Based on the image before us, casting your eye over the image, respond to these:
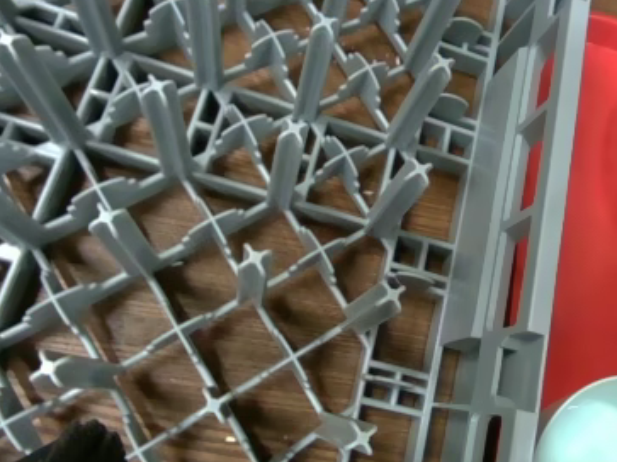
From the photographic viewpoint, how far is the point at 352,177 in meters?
0.297

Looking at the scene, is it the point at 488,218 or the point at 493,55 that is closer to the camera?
the point at 488,218

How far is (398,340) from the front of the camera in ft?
0.950

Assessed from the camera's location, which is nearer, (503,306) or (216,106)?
(503,306)

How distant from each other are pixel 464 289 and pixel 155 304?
15.3 cm

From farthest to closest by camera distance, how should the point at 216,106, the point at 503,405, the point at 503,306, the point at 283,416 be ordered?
the point at 216,106
the point at 283,416
the point at 503,306
the point at 503,405

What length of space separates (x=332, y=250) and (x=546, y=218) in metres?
0.111

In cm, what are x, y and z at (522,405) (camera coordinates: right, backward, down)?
(8.1, -19.7, 6.6)

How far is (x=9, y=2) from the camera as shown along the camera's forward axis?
30.3 cm

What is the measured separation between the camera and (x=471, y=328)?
0.244 meters

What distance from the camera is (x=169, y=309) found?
274mm

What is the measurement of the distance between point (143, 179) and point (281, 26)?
121 millimetres

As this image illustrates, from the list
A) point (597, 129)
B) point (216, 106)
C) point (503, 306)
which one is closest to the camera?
point (503, 306)

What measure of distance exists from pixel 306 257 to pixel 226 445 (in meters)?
0.098

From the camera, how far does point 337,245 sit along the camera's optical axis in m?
0.284

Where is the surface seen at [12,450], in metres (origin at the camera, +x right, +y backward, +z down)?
(-0.128, -0.257, 0.097)

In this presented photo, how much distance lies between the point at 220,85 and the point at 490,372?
0.660ft

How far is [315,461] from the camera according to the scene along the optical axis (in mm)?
268

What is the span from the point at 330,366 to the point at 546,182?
5.49 inches

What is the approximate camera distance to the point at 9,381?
26.4 centimetres

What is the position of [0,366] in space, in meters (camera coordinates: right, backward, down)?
(-0.137, -0.266, 0.061)

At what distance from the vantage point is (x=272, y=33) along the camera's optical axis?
0.299 m

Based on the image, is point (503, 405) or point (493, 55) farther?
point (493, 55)
